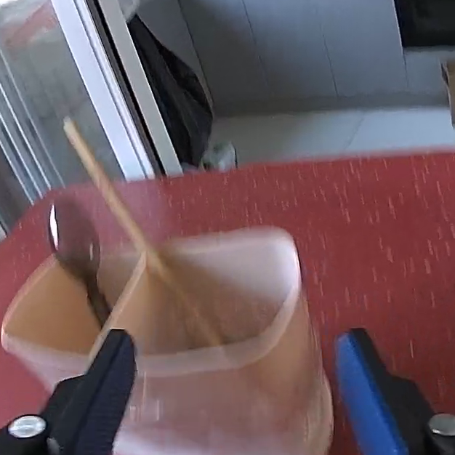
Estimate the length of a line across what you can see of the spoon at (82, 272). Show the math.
Real size: about 7.5 cm
Edges: (62, 199), (96, 320)
Size in the image = sqrt((96 - 62)^2 + (320 - 199)^2) = 126 px
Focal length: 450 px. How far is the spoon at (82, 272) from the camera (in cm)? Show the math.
Depth = focal length * real size / size in the image = 450 * 7.5 / 126 = 26.8 cm
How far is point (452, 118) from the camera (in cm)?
159.4
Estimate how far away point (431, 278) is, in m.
0.329
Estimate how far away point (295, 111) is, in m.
2.149
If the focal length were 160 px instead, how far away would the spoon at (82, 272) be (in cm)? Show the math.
Depth = focal length * real size / size in the image = 160 * 7.5 / 126 = 9.5 cm
